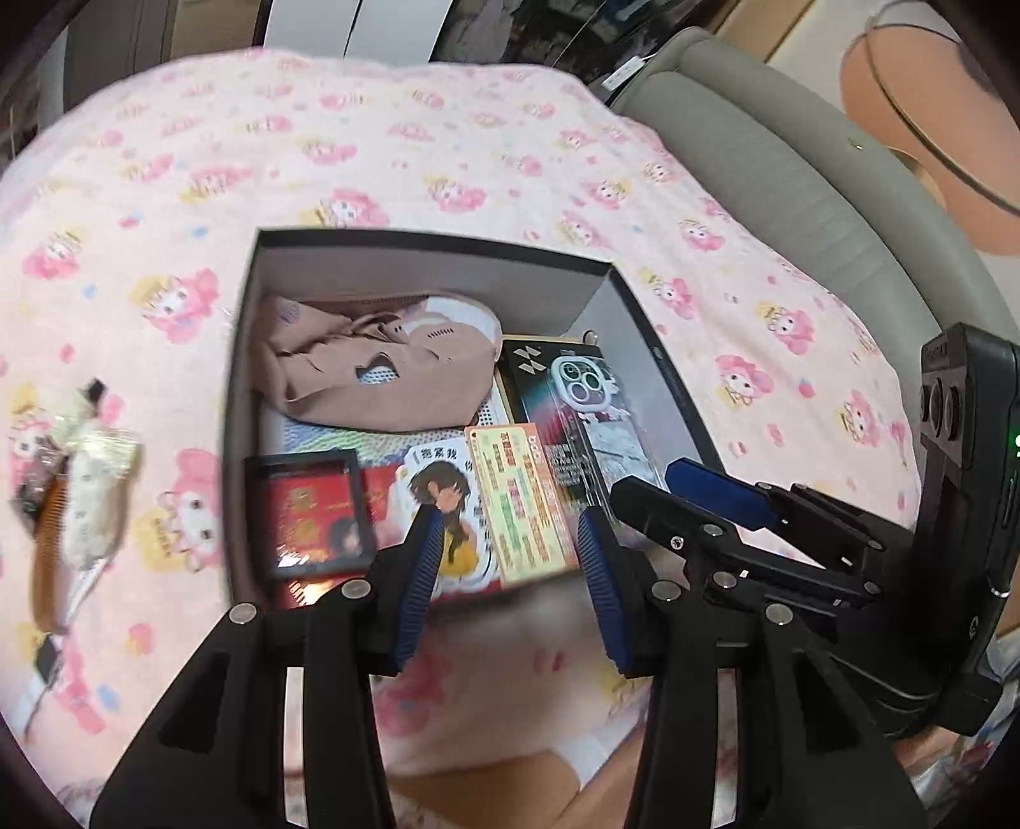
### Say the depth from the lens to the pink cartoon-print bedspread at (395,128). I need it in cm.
50.8 cm

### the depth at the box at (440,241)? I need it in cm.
25.6 cm

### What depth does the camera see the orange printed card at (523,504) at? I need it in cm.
25.0 cm

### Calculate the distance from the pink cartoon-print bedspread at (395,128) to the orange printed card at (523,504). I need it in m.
0.630 m

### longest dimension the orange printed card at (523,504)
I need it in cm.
10.4 cm

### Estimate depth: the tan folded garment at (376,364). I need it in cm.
25.3 cm

